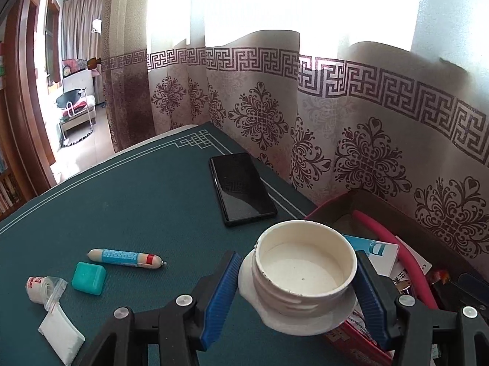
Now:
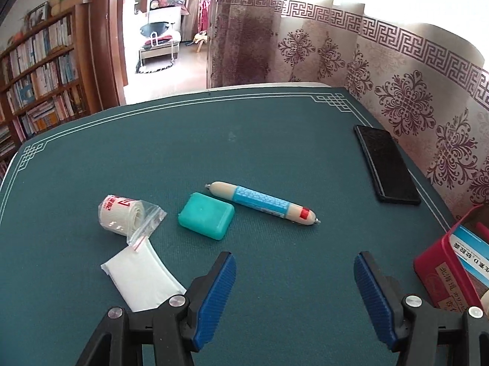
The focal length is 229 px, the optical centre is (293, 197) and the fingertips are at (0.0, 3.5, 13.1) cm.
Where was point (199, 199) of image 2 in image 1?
[81, 266]
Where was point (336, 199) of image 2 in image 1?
[185, 237]
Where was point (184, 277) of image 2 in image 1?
[84, 329]
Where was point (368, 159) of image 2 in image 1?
[218, 188]
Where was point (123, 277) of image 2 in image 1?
[50, 334]
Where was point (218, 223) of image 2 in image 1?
[93, 282]
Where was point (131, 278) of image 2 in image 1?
[55, 335]
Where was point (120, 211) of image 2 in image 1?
[37, 287]
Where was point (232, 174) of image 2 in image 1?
[107, 239]
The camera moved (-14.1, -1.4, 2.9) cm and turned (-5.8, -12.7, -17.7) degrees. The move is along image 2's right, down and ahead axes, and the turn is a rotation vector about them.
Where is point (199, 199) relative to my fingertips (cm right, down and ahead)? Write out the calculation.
Same point in image 1: (81, 266)
Lens distortion: too large to triangulate
Depth by eye ≈ 22.1 cm
Right of the camera ≈ -9.7 cm
Down from the camera ≈ 0.2 cm
From the fingertips = (right, down, depth) - fingertips = (-9.7, 0.2, 22.1) - (0.0, 3.5, 13.1) = (-9.7, -3.3, 9.0) cm
Between the fingers? no
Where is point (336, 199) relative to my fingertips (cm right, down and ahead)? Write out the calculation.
Same point in image 1: (185, 237)
Lens distortion: too large to triangulate
Depth by eye ≈ 27.8 cm
Right of the camera = (x - centre x) * depth / focal length = (336 - 293) * 27.8 / 229 = 5.2 cm
Down from the camera = (y - centre y) * depth / focal length = (199 - 197) * 27.8 / 229 = 0.2 cm
From the fingertips = (right, down, depth) - fingertips = (5.2, 0.2, 27.8) - (0.0, 3.5, 13.1) = (5.2, -3.3, 14.7) cm
Between the fingers? no
